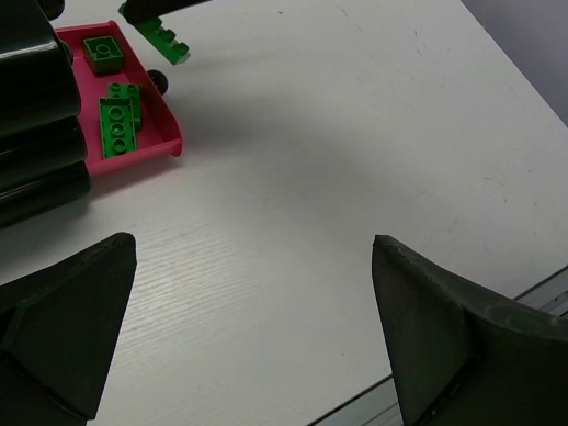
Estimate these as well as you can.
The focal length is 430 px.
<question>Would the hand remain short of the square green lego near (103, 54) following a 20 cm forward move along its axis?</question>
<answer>Yep</answer>
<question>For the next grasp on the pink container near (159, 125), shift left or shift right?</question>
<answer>Left</answer>
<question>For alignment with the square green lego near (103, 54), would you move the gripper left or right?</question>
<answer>Left</answer>
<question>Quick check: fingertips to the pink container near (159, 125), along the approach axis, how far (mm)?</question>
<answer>261 mm</answer>
